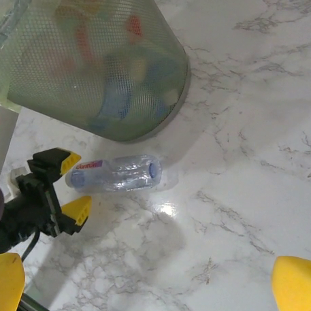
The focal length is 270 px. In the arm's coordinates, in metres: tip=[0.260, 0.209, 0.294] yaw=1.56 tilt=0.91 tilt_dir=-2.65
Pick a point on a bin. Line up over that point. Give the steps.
Bin: at (99, 68)
Going straight down, the gripper lands at: (273, 261)
Offset right in the picture ≈ -0.120 m
Offset up in the picture ≈ 0.201 m
Picture right, in the arm's axes = (cos(yaw), sin(yaw)) = (cos(1.56), sin(1.56)) = (0.011, 1.000)
Picture up, in the arm's axes = (-sin(yaw), cos(yaw)) = (-1.000, 0.011)
Move = offset right · picture right + offset up · picture up = -0.120 · (0.011, 1.000) + 0.201 · (-1.000, 0.011) = (-0.202, -0.118) m
New position = tip + move = (0.260, 0.209) + (-0.202, -0.118) = (0.058, 0.091) m
Distance to move = √((-0.202)² + (-0.118)²) = 0.234 m
Already lined up (within 0.02 m)? 0.234 ≥ 0.02, so no
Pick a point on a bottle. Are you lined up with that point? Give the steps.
Bottle: at (116, 173)
Going straight down, the gripper lands at: (273, 261)
Offset right in the picture ≈ -0.204 m
Offset up in the picture ≈ 0.130 m
Picture right, in the arm's axes = (cos(yaw), sin(yaw)) = (cos(1.56), sin(1.56)) = (0.011, 1.000)
Picture up, in the arm's axes = (-sin(yaw), cos(yaw)) = (-1.000, 0.011)
Move = offset right · picture right + offset up · picture up = -0.204 · (0.011, 1.000) + 0.130 · (-1.000, 0.011) = (-0.132, -0.203) m
New position = tip + move = (0.260, 0.209) + (-0.132, -0.203) = (0.128, 0.006) m
Distance to move = √((-0.132)² + (-0.203)²) = 0.242 m
Lined up (within 0.02 m)? 0.242 ≥ 0.02, so no
